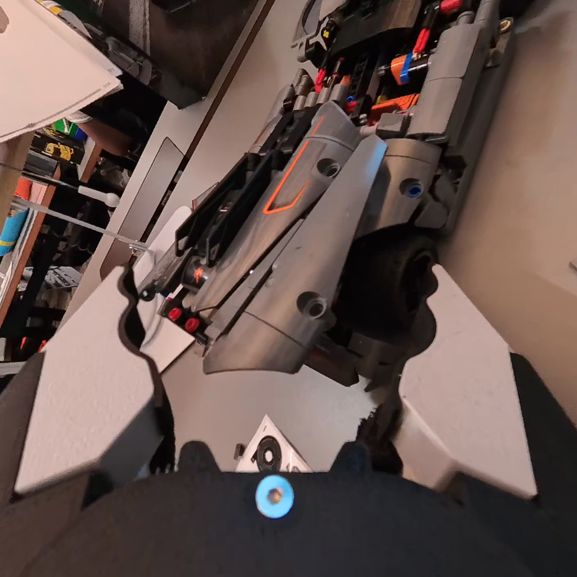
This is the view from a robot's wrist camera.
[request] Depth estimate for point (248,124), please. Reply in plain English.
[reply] From the viewpoint of this photo, point (248,124) is 0.302 m away.
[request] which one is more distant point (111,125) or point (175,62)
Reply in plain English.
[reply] Out of point (111,125) and point (175,62), the one further from the camera is point (111,125).
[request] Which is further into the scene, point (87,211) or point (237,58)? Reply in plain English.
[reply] Looking at point (87,211) and point (237,58), the one further back is point (87,211).
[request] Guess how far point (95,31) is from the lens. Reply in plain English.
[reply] The z-distance from the camera to point (95,31) is 0.308 m.
